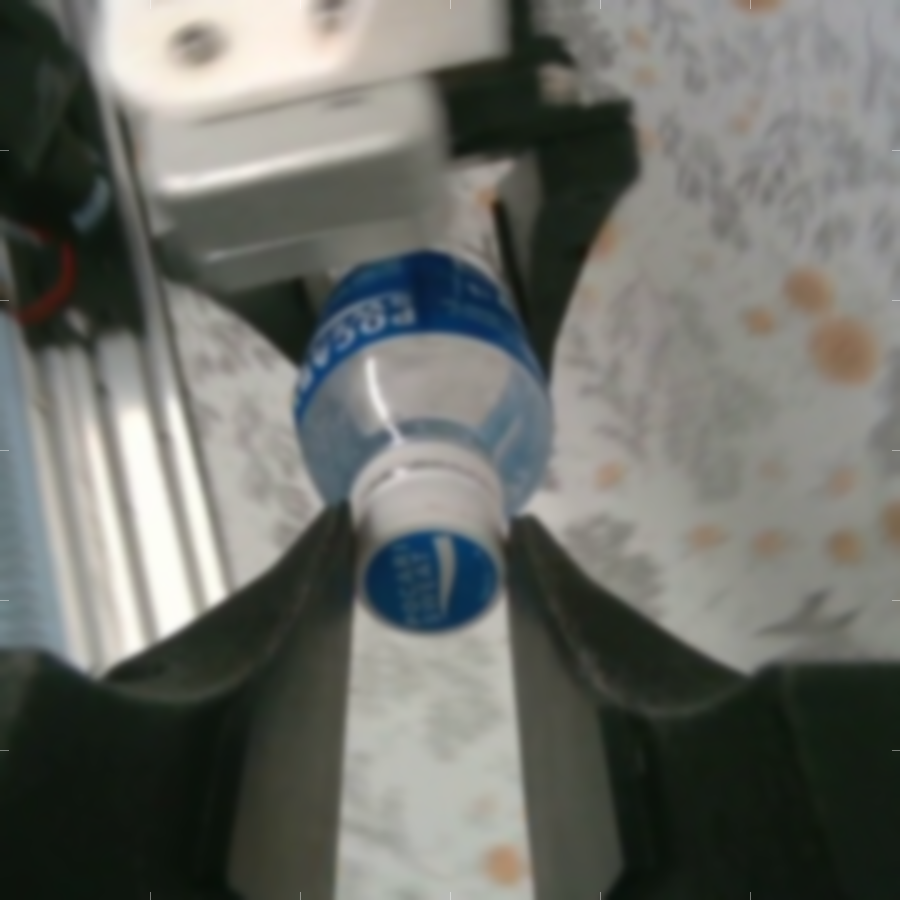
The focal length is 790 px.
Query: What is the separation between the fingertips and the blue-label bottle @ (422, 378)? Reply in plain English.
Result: 1.5 inches, roughly.
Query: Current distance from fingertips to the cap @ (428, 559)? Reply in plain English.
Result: The fingertips are 0.3 inches from the cap @ (428, 559).
